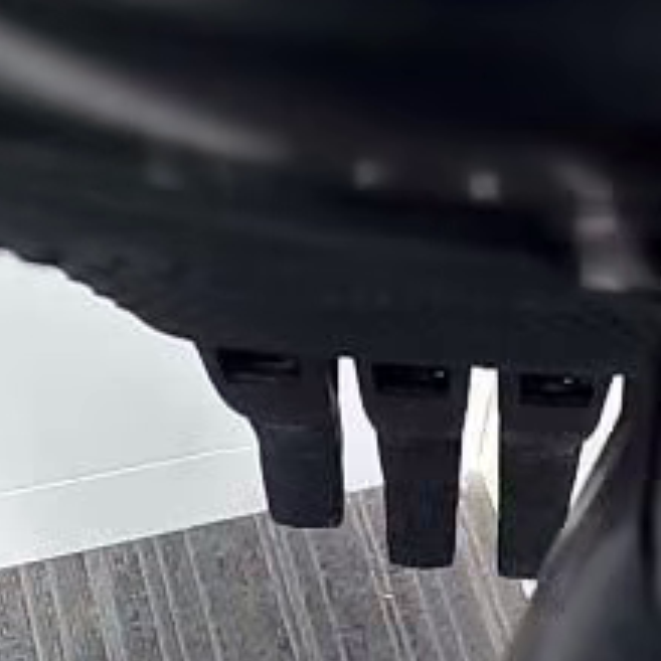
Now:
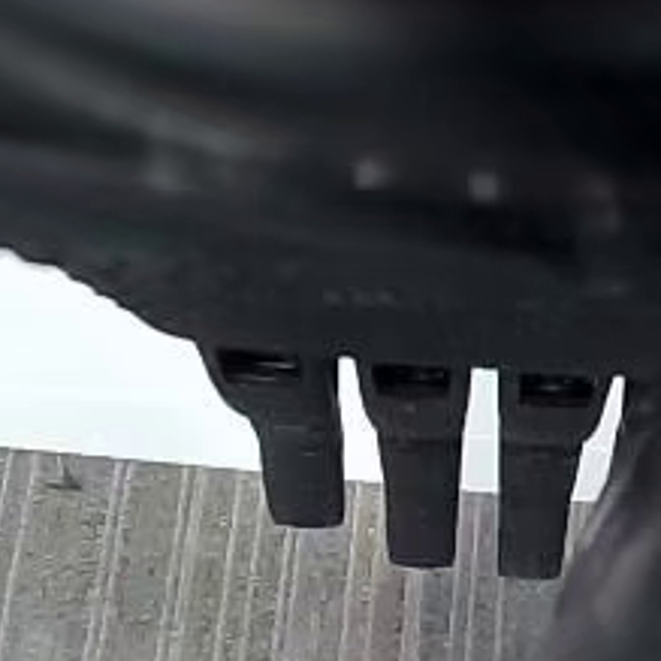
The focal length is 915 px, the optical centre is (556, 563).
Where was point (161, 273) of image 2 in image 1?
on the gripper
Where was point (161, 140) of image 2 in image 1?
on the gripper
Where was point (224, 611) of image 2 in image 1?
out of view
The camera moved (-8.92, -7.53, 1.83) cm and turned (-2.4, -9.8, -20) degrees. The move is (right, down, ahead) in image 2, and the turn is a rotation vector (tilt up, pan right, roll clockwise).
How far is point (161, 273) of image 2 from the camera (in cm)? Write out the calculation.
In image 1: it moves with the camera, so can't triangulate
Depth by eye ≈ 6.6 cm
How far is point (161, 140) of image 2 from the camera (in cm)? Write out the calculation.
In image 1: it moves with the camera, so can't triangulate
Depth by eye ≈ 5.0 cm
